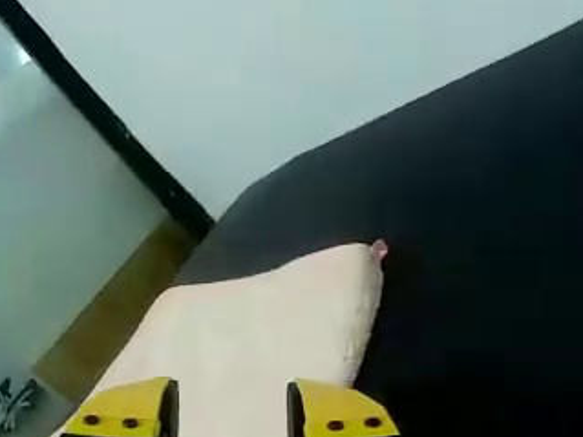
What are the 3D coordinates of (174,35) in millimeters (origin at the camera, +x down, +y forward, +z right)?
(-323, 603, -199)

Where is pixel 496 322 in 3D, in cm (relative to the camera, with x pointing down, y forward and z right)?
(5.4, 17.5, 10.7)

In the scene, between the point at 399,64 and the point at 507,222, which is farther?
the point at 399,64

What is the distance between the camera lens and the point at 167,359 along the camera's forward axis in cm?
37.7

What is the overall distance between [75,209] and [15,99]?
309mm

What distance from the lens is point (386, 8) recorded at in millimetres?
435

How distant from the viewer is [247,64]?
591 millimetres

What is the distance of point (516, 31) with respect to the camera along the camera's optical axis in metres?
0.37

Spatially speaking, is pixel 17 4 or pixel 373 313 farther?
pixel 17 4

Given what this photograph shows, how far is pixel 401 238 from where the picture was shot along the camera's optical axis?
0.970ft

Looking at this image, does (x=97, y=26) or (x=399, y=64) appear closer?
(x=399, y=64)

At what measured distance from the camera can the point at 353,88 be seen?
0.55 metres

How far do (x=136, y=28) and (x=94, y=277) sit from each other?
0.55m

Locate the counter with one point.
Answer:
(572,220)

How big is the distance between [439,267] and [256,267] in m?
0.24

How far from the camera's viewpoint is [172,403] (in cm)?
9.1

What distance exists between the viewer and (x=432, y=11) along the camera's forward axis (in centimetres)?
41.2

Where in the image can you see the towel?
[260, 368]

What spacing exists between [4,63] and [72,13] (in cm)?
23.2
